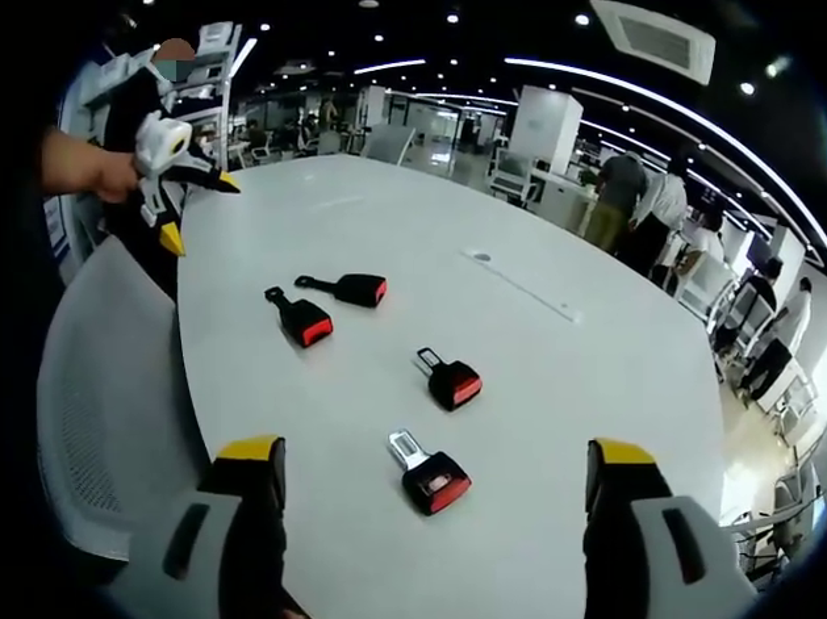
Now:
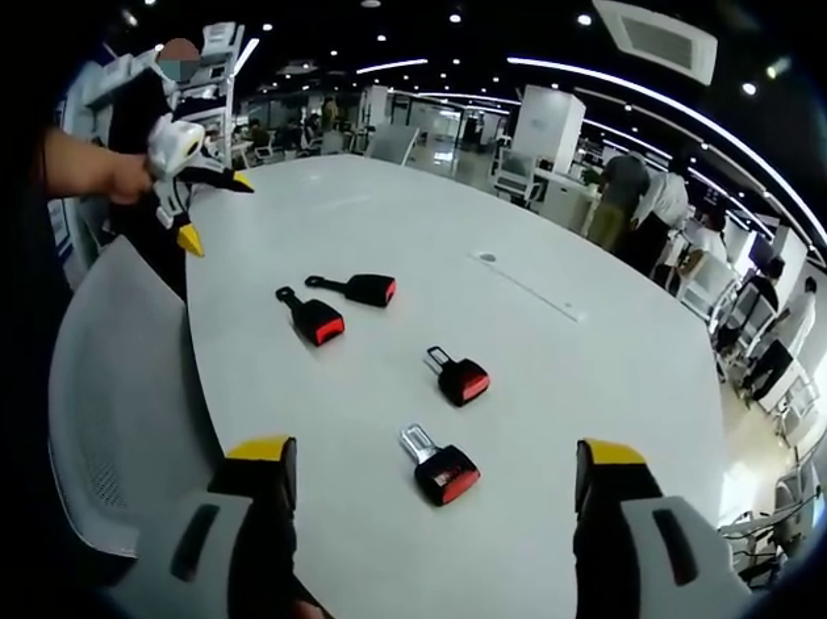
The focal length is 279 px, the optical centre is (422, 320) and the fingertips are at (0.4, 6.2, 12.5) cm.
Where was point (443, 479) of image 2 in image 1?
[432, 487]
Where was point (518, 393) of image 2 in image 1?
[513, 395]
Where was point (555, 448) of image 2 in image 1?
[551, 453]
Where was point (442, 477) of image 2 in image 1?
[431, 485]
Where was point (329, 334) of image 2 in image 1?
[317, 335]
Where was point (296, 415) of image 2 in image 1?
[284, 417]
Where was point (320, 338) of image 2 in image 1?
[307, 339]
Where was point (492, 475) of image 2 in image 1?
[484, 482]
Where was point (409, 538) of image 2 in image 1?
[397, 546]
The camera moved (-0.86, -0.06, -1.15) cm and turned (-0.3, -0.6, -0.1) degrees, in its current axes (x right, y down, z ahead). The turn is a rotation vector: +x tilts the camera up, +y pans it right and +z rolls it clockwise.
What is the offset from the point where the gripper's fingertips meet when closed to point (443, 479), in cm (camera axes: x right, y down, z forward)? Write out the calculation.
Match in image 1: (432, 487)
Lens distortion: too large to triangulate
Depth by eye ~ 22.2 cm
Right of the camera ~ 1.9 cm
Down from the camera ~ 14.4 cm
From the fingertips = (right, down, depth) - fingertips = (1.9, 14.4, 22.2) - (0.4, 6.2, 12.5) = (1.5, 8.2, 9.7) cm
Would closing now pinch that exact spot? no
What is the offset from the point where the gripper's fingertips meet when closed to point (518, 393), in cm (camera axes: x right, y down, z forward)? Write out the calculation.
Match in image 1: (513, 395)
Lens distortion: small
Corrected for the turn = (513, 395) rotated by (0.3, 0.6, 0.1) degrees = (516, 394)
Shift in x = 516 - 518 = -2 px, too small to triangulate
Depth by eye ~ 34.0 cm
Right of the camera ~ 12.6 cm
Down from the camera ~ 9.6 cm
From the fingertips = (right, down, depth) - fingertips = (12.6, 9.6, 34.0) - (0.4, 6.2, 12.5) = (12.2, 3.4, 21.5) cm
Would closing now pinch that exact spot? no
